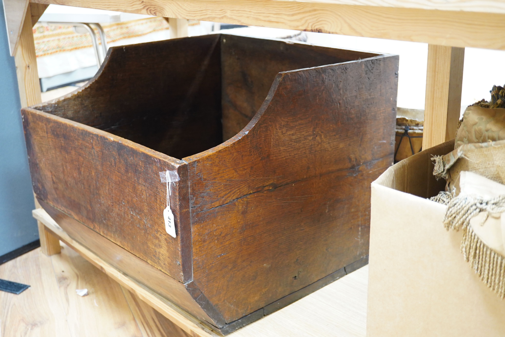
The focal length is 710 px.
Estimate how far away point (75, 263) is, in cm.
185.2
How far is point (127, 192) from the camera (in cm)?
126.8
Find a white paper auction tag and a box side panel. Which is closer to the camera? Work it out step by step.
White paper auction tag: at (167, 210), depth: about 117.6 cm
Box side panel: at (292, 186), depth: about 131.7 cm
Compare the depths: 117.6 < 131.7
Closer to the camera: white paper auction tag
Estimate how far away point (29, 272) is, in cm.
181.1
